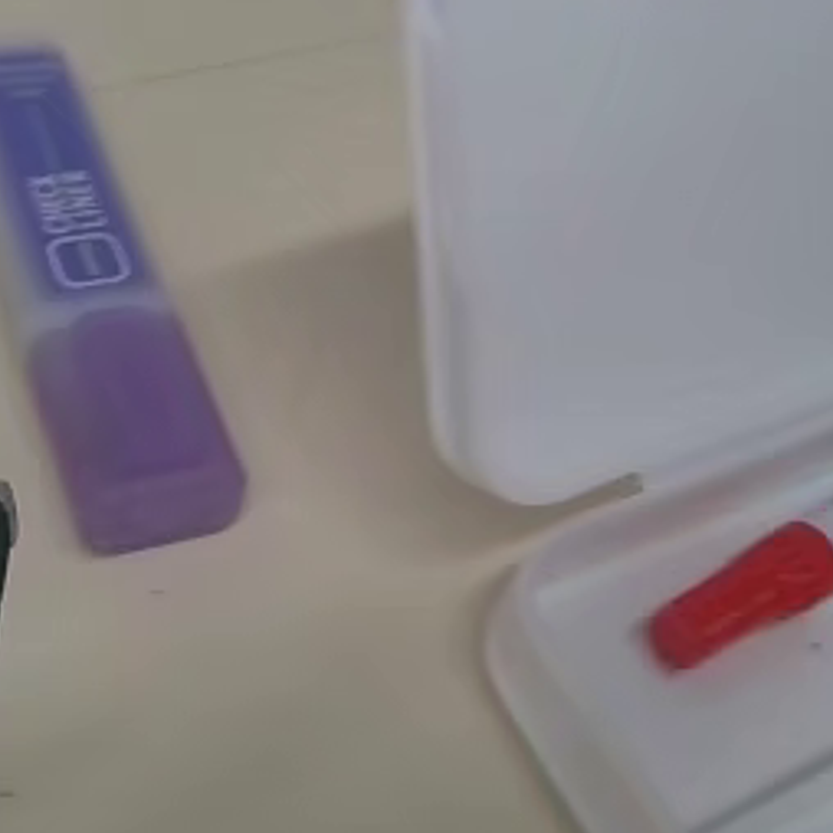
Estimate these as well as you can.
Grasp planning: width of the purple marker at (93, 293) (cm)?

2.5 cm.

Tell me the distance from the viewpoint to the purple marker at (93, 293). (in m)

0.215 m.

